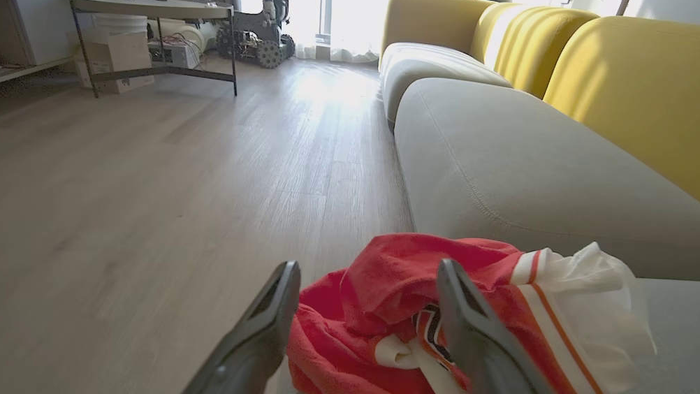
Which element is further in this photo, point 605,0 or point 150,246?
point 605,0

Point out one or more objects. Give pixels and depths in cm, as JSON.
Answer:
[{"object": "wheeled machine", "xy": [261, 34], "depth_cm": 314.1}, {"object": "long grey cushion", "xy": [533, 172], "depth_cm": 67.3}, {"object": "table", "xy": [150, 7], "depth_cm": 178.6}]

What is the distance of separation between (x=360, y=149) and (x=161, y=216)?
2.996 ft

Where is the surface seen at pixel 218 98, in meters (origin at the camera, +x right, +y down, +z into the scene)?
(-0.804, -0.600, 2.205)

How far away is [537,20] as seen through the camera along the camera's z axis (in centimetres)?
162.6

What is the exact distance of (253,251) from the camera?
3.158ft

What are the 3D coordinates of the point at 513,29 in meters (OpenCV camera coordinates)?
(0.867, -0.884, 1.849)

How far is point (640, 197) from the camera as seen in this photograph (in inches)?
24.94

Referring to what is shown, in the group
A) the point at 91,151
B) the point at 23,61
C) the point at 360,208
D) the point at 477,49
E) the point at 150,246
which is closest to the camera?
the point at 150,246

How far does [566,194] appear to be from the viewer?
0.602 metres

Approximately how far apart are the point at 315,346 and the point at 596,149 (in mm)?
893

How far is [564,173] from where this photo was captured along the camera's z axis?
683 millimetres

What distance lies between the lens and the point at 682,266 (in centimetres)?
54.9

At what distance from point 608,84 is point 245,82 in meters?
2.224

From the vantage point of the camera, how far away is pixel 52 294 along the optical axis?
2.561 feet

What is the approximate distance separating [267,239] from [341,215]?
26.0 cm

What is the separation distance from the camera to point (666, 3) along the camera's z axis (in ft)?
4.092

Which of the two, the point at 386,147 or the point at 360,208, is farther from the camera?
the point at 386,147
